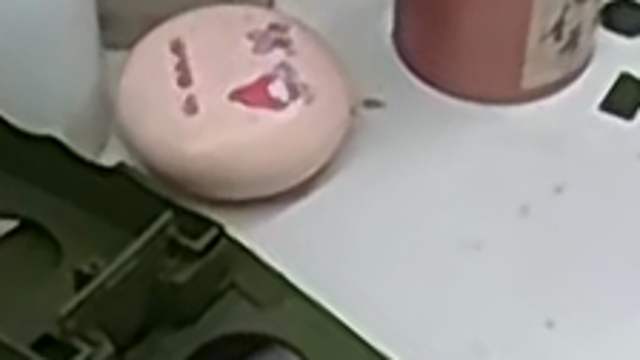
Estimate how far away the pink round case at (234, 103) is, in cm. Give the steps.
Edges: (113, 103), (355, 103)
True size ≈ 5.2 cm
Size in the image = 355 − 113 = 242 px
Focal length ≈ 1750 px
Depth = focal length × true size ÷ size in the image = 1750 × 5.2 ÷ 242 = 37.6 cm
